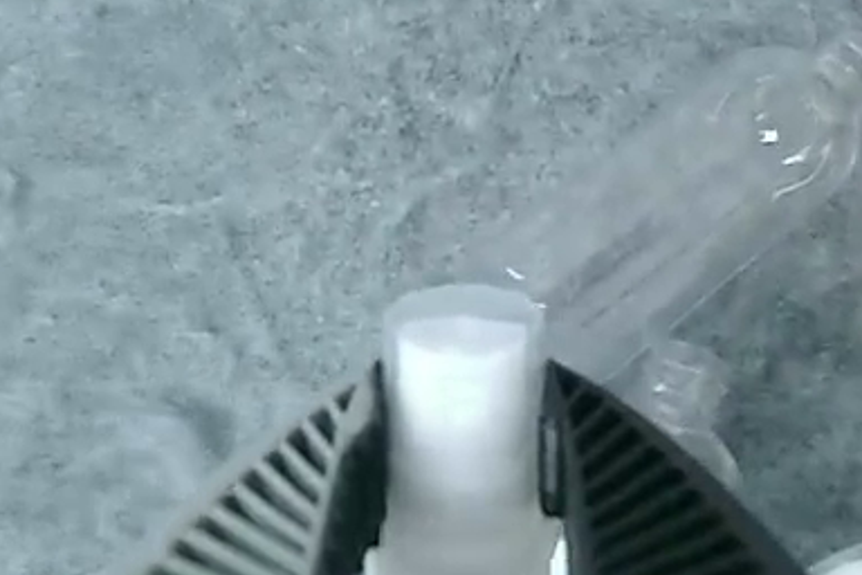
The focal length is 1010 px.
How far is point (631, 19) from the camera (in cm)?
29.9
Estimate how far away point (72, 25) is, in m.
0.313
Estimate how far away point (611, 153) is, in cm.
28.5
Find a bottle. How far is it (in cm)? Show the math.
Location: (638, 239)
Edges: (640, 131), (751, 261)
Size in the image = √((751 - 640)² + (261 - 131)²) = 171 px
True size ≈ 4.8 cm
Distance = focal length · true size / size in the image = 1010 · 4.8 / 171 = 28.4 cm
